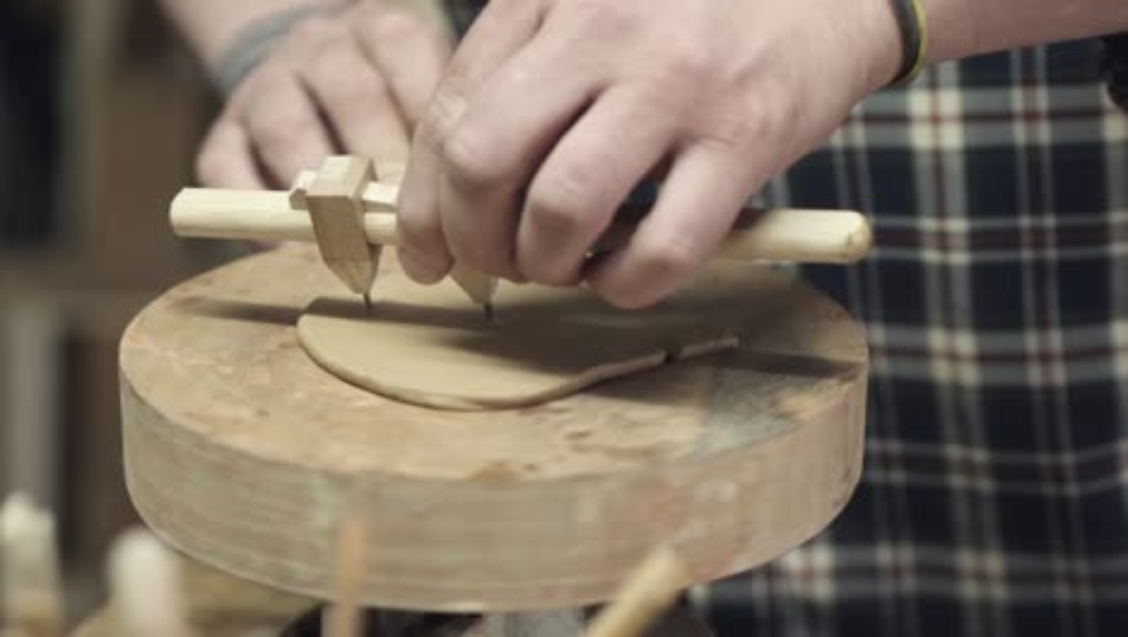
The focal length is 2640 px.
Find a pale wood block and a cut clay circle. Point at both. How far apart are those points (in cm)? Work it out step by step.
Pale wood block: at (343, 220), depth ≈ 90.6 cm
Cut clay circle: at (509, 343), depth ≈ 91.6 cm
Offset in the image plane ≈ 7.1 cm
Depth offset = 91.6 - 90.6 = 1.0 cm
Distance = sqrt(offset in the image plane^2 + depth offset^2) = sqrt(7.1^2 + 1.0^2) = 7.2 cm
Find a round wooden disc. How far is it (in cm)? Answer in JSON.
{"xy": [483, 474], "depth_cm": 81.3}
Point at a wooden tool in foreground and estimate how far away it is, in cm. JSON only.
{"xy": [369, 225], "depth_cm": 91.1}
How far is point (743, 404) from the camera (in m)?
0.865
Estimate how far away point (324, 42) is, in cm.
118.0
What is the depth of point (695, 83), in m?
0.848
